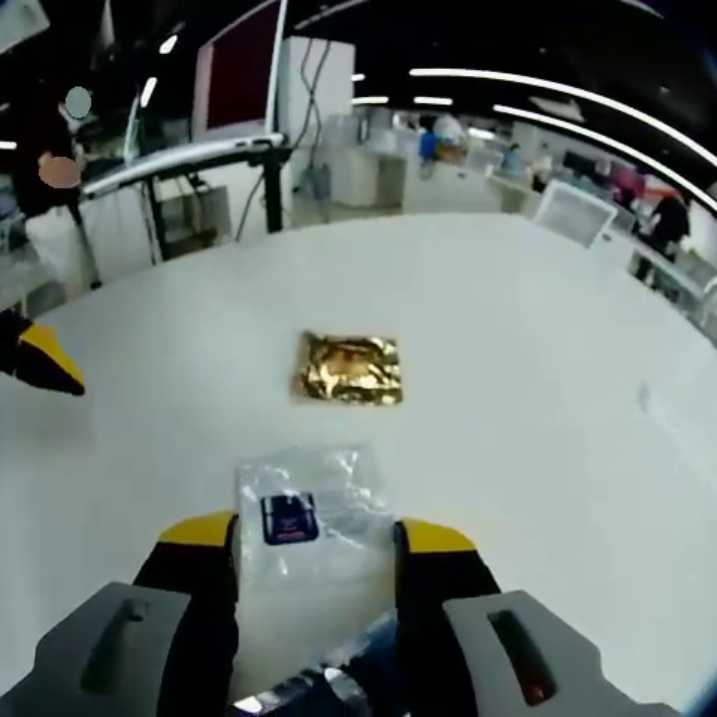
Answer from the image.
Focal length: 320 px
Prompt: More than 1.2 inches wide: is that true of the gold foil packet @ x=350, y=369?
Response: yes

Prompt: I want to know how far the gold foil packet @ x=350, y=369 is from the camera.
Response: 190 millimeters

